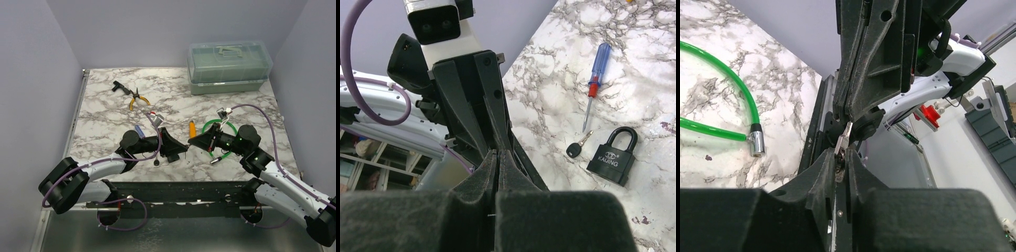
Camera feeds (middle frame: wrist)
Give me the direct distance from the surface at [367, 63] to the blue-and-red screwdriver @ [594, 83].
(A) 2.249 m
(B) 1.201 m
(C) 0.641 m
(D) 4.211 m
Answer: (C) 0.641 m
How far does the camera sit from the blue-and-red screwdriver @ [594, 83]?
(A) 0.093 m
(B) 0.391 m
(C) 0.191 m
(D) 0.046 m
Answer: (B) 0.391 m
How far away does the surface at [367, 63] sit from the point where this was shot?
(A) 1.990 m
(B) 0.613 m
(C) 1.344 m
(D) 0.908 m
Answer: (B) 0.613 m
Could you check which is nearer to the camera, the black padlock @ [612, 156] or the surface at [532, 87]?
(A) the black padlock @ [612, 156]
(B) the surface at [532, 87]
Answer: (A) the black padlock @ [612, 156]
What's the depth to the surface at [466, 90]?
(A) 0.304 m
(B) 0.196 m
Answer: (B) 0.196 m
Please report the distance between the lens and the surface at [641, 79].
(A) 0.342 m
(B) 0.500 m
Answer: (A) 0.342 m
What is the distance between the black padlock @ [612, 156] and the surface at [532, 87], measured point to point?
(A) 0.162 m
(B) 0.322 m
(C) 1.274 m
(D) 0.641 m
Answer: (B) 0.322 m
Depth-wise, which is further back, the black-headed key @ [574, 148] or the surface at [514, 181]?
(A) the surface at [514, 181]
(B) the black-headed key @ [574, 148]
Answer: (B) the black-headed key @ [574, 148]
